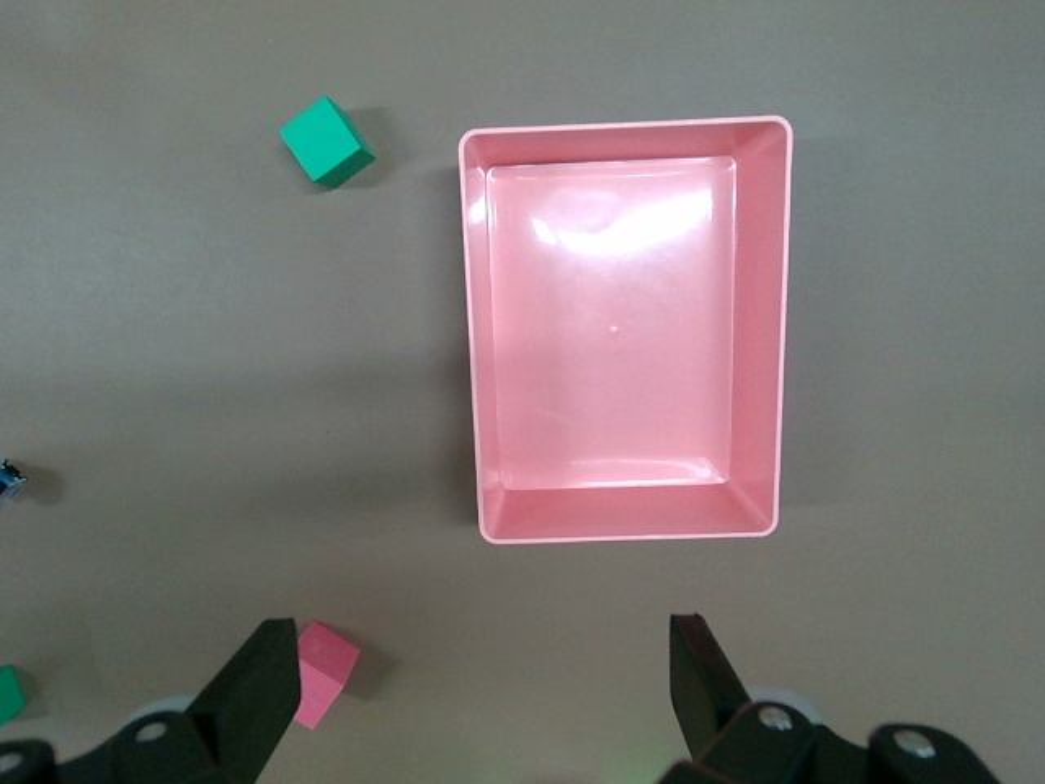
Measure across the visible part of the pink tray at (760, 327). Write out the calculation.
True span ≈ 32.4 cm
Opposite edges: (624, 124), (638, 540)
Span in pixels = √((638 - 624)² + (540 - 124)²) = 416 px
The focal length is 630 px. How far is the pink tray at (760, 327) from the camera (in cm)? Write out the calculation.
Depth = focal length × true span / span in pixels = 630 × 32.4 / 416 = 49.1 cm
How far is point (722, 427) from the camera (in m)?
0.589
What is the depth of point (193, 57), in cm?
54.0
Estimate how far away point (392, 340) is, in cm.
58.5
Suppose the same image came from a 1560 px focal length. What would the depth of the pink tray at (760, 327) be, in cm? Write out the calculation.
Depth = focal length × true span / span in pixels = 1560 × 32.4 / 416 = 121.5 cm
